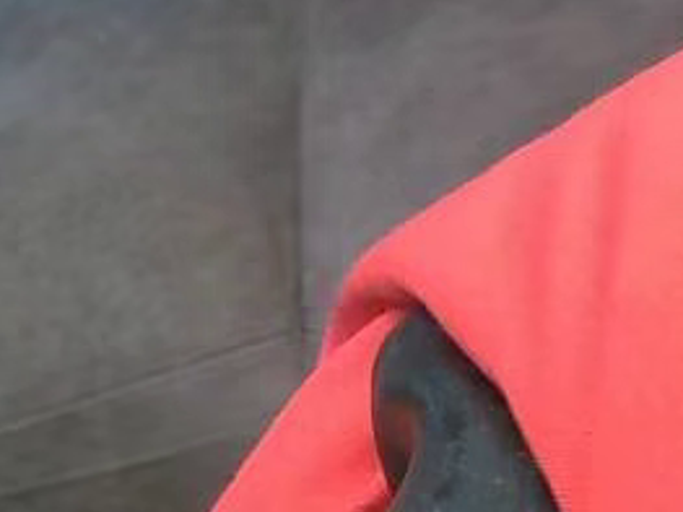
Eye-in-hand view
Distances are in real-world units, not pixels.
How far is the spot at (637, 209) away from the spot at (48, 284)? Roughly 51.1 cm.
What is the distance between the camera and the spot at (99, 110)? Roughly 61.0 cm.
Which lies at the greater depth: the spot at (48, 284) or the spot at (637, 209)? The spot at (48, 284).
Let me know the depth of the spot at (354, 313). Roughly 11.5 cm.
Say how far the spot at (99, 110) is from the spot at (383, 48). Roughly 16.0 cm.
